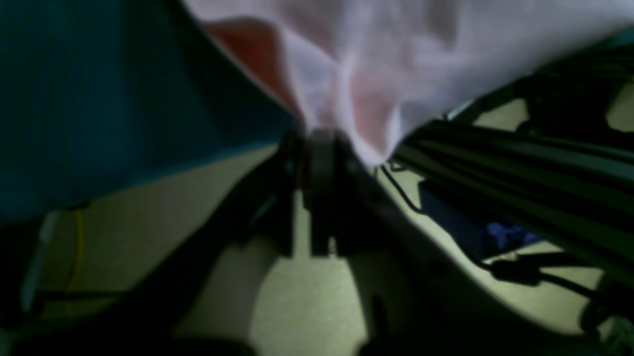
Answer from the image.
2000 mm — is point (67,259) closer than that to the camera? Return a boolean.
true
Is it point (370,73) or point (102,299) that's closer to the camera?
point (370,73)
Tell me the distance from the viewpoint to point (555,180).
about 211 mm
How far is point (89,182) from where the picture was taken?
about 136 mm
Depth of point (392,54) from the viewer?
about 135 mm
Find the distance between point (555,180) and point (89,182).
about 283 mm
